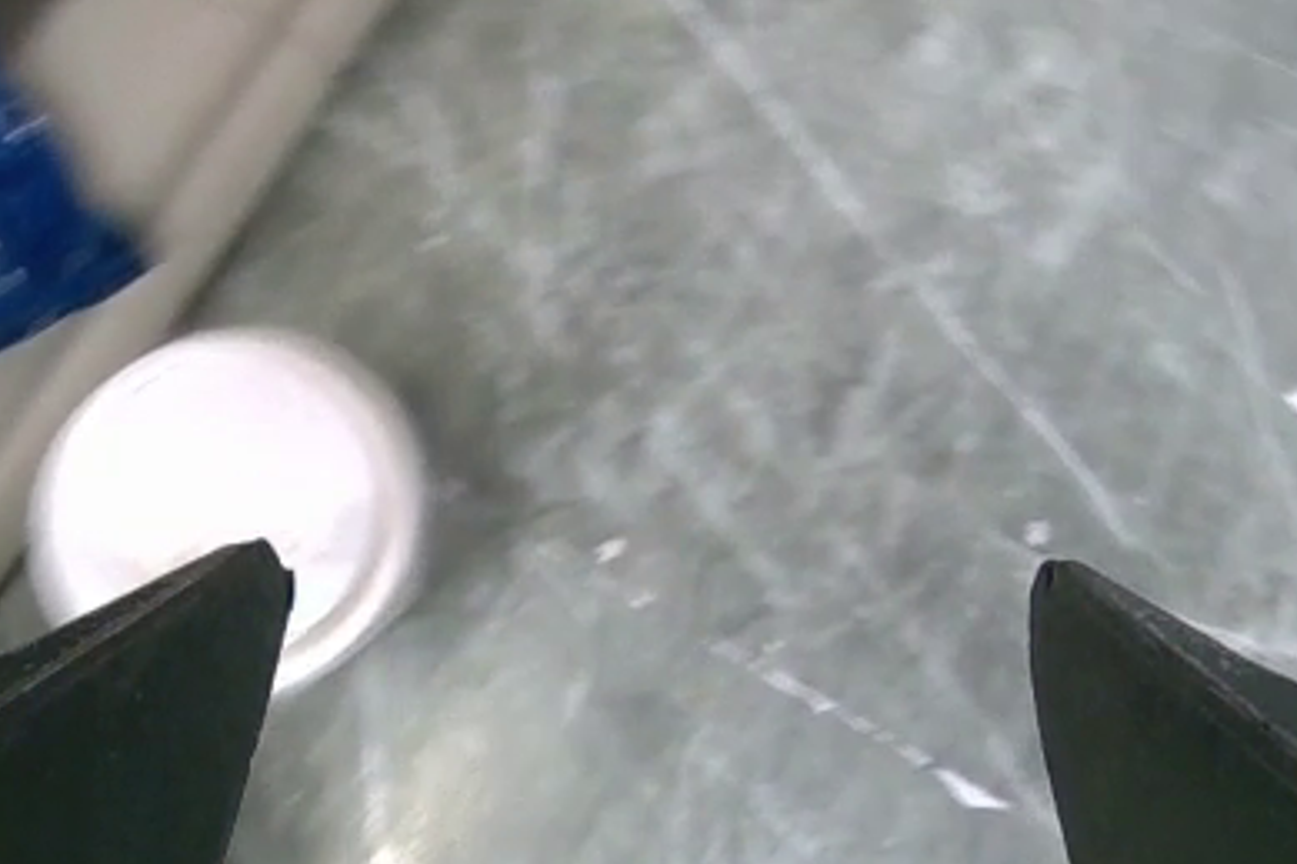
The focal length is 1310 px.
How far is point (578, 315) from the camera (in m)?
0.44
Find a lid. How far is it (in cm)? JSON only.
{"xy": [228, 438], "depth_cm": 31.0}
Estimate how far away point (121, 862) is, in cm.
11.0
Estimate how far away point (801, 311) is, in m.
0.45
